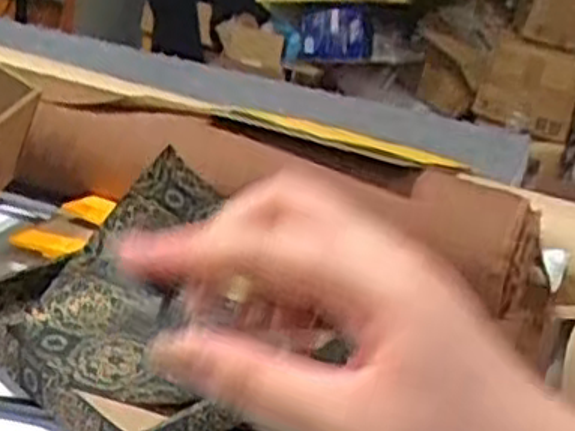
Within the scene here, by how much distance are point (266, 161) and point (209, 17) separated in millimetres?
1810

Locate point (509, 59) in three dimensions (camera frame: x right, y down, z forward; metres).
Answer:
(0.527, -0.372, 2.202)

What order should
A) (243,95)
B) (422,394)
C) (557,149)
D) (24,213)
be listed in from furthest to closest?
(557,149) > (243,95) > (24,213) > (422,394)

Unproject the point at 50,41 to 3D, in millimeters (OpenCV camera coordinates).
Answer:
(-424, -312, 1586)

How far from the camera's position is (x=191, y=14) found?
2.62 metres

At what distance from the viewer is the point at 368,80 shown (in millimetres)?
2535

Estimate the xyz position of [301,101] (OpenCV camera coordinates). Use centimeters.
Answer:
(2.0, -17.2, 136.5)

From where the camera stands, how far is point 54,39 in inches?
62.48

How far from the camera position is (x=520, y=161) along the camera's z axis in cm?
154.2

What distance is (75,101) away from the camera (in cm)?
92.4

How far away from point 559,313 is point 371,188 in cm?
20.3

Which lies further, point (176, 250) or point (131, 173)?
point (131, 173)

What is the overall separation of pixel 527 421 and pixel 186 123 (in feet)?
2.04

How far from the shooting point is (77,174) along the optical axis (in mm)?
882

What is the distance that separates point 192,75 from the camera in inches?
59.80

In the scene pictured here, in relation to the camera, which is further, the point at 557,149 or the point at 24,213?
the point at 557,149

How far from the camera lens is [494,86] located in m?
2.17

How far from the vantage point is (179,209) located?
77.4 centimetres

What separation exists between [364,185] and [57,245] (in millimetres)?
278

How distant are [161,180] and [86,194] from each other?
5.72 inches

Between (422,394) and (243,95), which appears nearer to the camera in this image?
(422,394)

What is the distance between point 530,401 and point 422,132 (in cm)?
128.6

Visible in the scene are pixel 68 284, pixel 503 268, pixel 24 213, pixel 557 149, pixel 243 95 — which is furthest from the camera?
pixel 557 149
